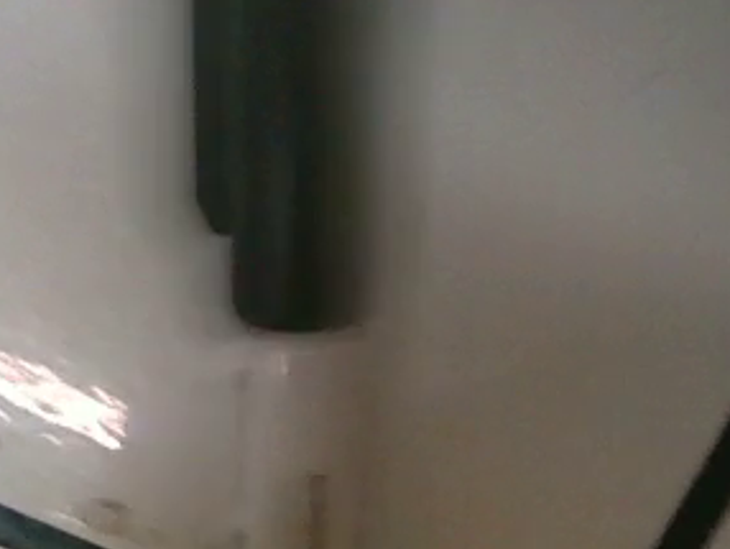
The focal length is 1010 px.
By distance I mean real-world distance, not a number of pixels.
The distance of the point at (x=187, y=412) from the point at (x=723, y=540) is about 1.8 inches.
Measured from the camera, the point at (x=496, y=524) is 3.3 inches away.
The point at (x=723, y=540) has a depth from the camera of 3.3 inches.
The distance between the lens and the point at (x=208, y=284) is 3.2 inches.
